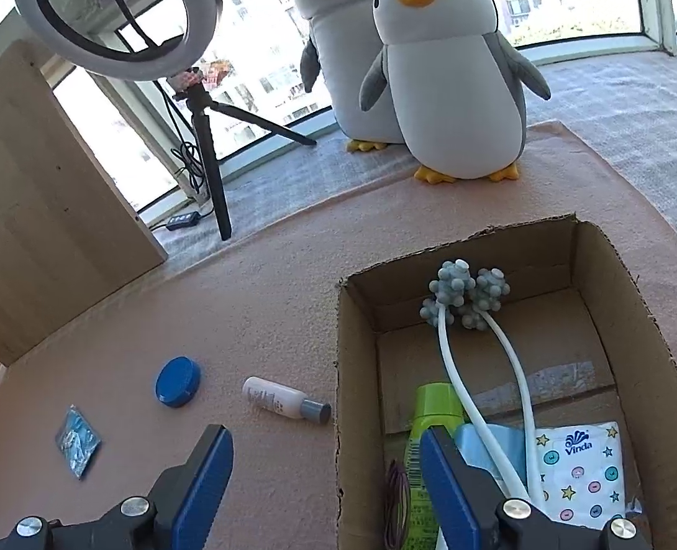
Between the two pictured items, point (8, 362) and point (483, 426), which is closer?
point (483, 426)

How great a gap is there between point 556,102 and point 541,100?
0.072 ft

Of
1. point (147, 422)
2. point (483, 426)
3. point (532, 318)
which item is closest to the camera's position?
point (483, 426)

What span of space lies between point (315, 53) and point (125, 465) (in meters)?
0.517

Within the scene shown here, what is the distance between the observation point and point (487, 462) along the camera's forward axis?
15.8 centimetres

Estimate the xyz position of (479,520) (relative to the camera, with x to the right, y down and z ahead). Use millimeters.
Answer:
(30, 50, 64)

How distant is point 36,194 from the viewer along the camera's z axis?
42.3 centimetres

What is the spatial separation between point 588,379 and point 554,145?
0.270m

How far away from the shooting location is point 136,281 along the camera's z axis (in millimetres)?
514

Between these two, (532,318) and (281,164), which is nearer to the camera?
(532,318)

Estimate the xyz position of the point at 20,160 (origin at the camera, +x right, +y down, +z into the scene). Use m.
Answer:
(-0.442, -0.187, 0.389)

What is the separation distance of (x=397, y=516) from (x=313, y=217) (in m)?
0.316

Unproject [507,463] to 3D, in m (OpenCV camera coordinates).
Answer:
(0.079, 0.084, 0.149)

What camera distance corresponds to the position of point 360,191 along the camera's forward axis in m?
0.412

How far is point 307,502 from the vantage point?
219mm

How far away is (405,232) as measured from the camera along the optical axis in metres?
0.346

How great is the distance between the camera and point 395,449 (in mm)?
218

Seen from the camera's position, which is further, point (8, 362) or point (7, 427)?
point (8, 362)

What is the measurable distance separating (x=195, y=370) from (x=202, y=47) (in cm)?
32.3

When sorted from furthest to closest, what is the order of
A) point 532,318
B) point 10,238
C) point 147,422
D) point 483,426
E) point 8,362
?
point 8,362
point 10,238
point 147,422
point 532,318
point 483,426

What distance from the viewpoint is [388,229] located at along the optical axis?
358 mm

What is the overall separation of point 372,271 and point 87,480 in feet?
1.214

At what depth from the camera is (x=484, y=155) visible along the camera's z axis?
1.052 feet
